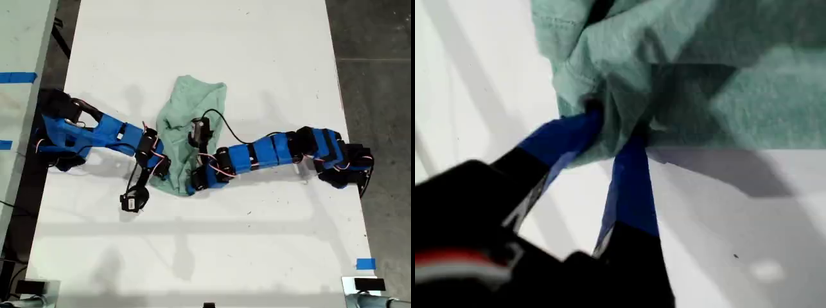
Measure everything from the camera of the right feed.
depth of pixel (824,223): 0.12 m.
